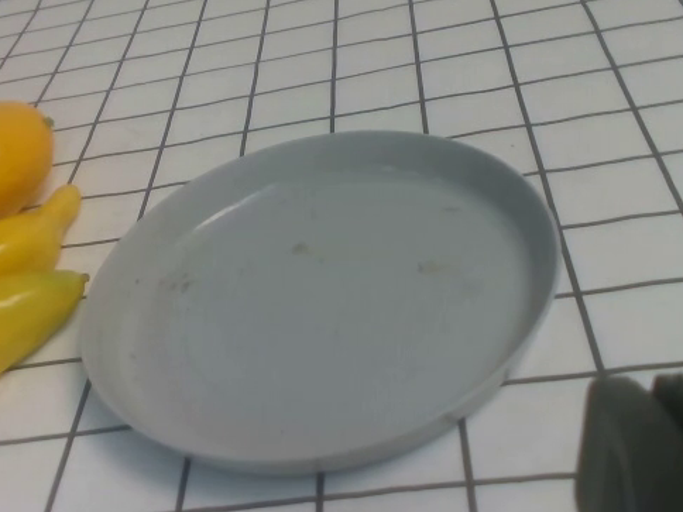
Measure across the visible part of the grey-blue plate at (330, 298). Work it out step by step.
Actual size ≈ 19.0 cm
Opposite edges: (92, 381), (554, 227)
Apparent size = √((554 − 92)² + (381 − 227)²) = 487 px
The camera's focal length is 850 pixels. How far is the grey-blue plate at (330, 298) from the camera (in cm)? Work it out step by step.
Depth = focal length × actual size / apparent size = 850 × 19.0 / 487 = 33.2 cm
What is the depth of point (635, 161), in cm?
38.6
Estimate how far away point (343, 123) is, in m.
0.46
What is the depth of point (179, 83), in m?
0.54
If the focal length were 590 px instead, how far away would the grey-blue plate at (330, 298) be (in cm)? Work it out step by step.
Depth = focal length × actual size / apparent size = 590 × 19.0 / 487 = 23.0 cm
